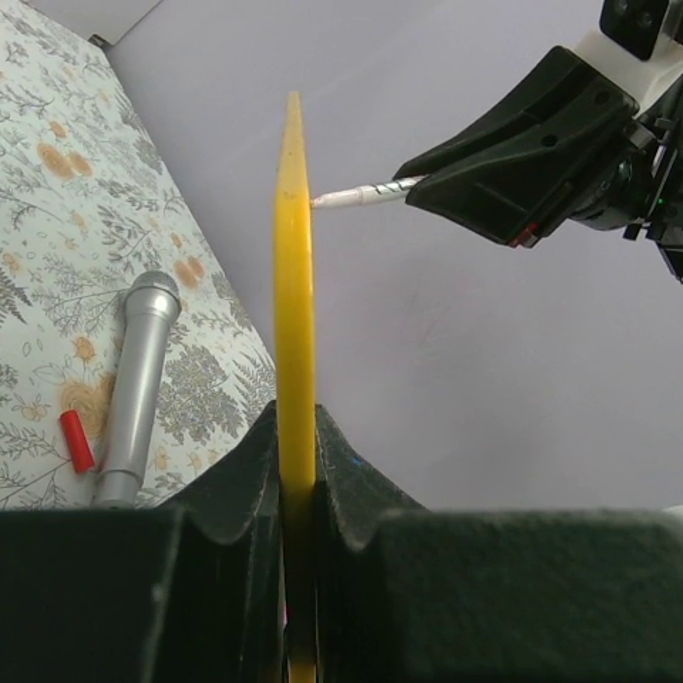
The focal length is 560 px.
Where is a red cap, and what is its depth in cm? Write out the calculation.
Position in the image: (80, 451)
Edges: (66, 411), (85, 469)
Apparent size = √((85 - 66)² + (469 - 411)²) = 61 px
True size ≈ 4.2 cm
Distance = focal length × true size / apparent size = 560 × 4.2 / 61 = 38.6 cm
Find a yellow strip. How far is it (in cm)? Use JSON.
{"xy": [295, 363], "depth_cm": 8.7}
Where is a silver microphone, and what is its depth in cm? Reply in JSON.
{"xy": [152, 298], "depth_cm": 48.0}
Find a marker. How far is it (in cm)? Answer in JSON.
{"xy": [393, 191], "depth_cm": 29.6}
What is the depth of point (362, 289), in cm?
74.2
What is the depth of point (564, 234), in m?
0.672
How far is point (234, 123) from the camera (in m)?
0.763
